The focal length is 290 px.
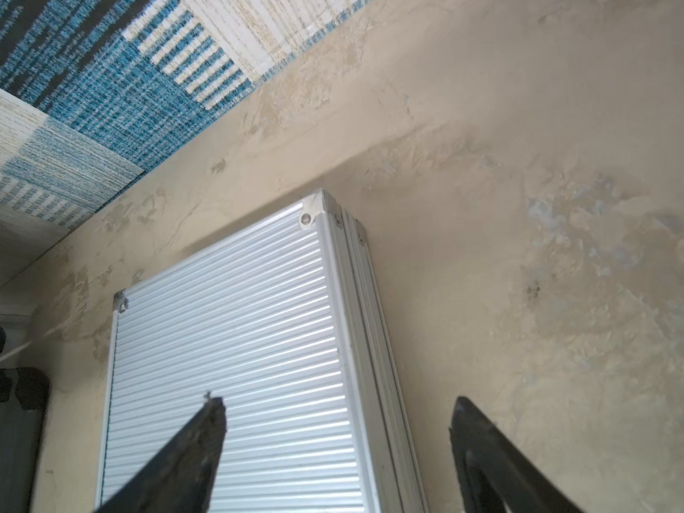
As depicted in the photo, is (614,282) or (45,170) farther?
(45,170)

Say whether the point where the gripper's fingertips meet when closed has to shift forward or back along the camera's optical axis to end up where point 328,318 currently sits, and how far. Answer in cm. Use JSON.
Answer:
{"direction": "forward", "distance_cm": 6.3}

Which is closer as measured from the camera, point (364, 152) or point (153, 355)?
point (153, 355)

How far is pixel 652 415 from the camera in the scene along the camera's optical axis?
13.8 centimetres

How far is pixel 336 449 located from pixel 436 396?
7.2 centimetres

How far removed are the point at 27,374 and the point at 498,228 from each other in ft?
1.816

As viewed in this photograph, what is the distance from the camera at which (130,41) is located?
29.0 cm

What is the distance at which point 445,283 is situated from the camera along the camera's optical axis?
7.60 inches

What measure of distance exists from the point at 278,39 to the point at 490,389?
1.208ft

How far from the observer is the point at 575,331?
0.158m

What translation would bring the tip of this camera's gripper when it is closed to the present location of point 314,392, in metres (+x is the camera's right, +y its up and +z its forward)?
(-0.013, -0.015, 0.054)

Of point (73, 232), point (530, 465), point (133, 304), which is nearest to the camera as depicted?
point (530, 465)

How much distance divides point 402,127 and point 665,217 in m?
0.169

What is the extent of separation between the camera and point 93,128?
1.172ft

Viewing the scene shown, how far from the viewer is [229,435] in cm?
16.4

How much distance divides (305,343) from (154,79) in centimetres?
34.7

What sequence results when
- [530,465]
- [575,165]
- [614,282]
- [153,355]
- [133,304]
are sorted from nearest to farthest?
[530,465] → [614,282] → [575,165] → [153,355] → [133,304]

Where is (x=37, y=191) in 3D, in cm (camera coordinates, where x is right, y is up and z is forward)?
(-44.7, 8.9, 41.4)

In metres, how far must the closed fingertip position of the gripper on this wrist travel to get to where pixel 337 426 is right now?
0.052

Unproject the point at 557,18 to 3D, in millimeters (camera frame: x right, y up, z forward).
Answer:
(154, 159, 207)

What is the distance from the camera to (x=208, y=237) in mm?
311

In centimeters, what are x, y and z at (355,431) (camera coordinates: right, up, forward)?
(0.6, -7.7, 13.6)

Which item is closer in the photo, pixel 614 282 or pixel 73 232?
pixel 614 282

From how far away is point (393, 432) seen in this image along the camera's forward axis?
0.158m

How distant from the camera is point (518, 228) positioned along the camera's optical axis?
18.3 cm

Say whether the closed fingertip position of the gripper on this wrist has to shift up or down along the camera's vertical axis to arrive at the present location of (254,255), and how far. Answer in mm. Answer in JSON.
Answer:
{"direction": "up", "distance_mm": 50}

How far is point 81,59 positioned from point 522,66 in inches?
16.37
